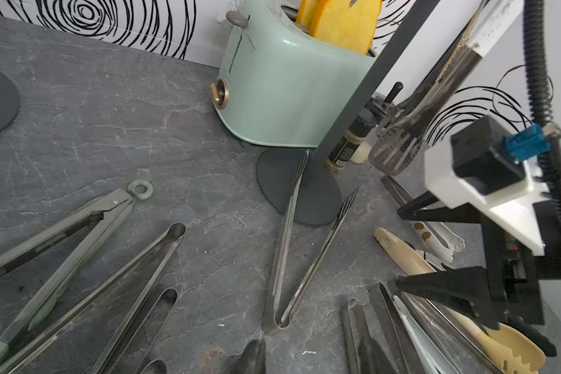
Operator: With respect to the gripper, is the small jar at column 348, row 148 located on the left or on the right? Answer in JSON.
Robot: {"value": "right"}
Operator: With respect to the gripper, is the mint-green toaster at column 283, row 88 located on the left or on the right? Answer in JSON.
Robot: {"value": "left"}
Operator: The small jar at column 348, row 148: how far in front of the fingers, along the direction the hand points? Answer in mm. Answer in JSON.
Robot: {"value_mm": 393}
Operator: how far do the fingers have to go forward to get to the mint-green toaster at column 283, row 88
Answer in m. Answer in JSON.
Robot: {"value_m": 0.334}
